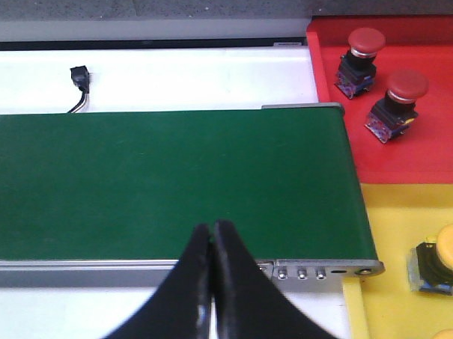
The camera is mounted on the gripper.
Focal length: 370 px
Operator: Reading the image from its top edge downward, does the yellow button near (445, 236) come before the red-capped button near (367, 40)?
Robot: No
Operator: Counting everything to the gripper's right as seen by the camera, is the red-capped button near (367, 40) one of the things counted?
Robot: Yes
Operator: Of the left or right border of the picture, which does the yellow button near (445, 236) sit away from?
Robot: Left
